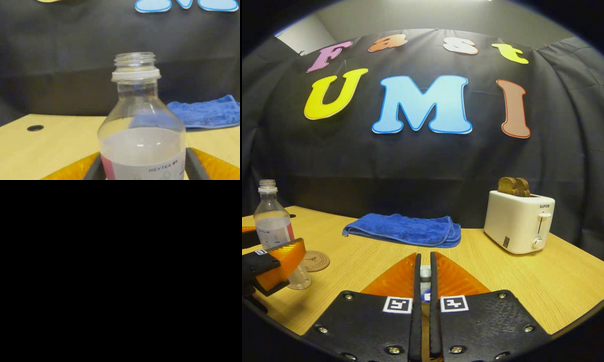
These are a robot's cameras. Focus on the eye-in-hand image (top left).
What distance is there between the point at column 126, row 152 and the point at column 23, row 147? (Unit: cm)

Just about 40.4 cm.

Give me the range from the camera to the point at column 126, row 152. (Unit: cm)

Depth: 10.3 cm.

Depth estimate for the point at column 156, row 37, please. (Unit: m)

Depth: 0.520 m.

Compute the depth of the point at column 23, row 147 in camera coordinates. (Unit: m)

Somewhere near 0.381 m.

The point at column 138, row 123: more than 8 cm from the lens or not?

yes

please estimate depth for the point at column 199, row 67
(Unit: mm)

It's roughly 520 mm from the lens.

